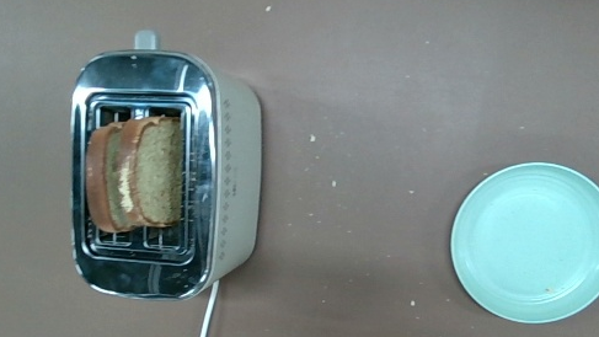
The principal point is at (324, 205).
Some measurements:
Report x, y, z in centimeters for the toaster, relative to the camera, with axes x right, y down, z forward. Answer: (-17.9, 5.7, 47.7)
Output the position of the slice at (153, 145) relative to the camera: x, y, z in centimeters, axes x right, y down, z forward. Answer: (-16.3, -5.7, 45.0)
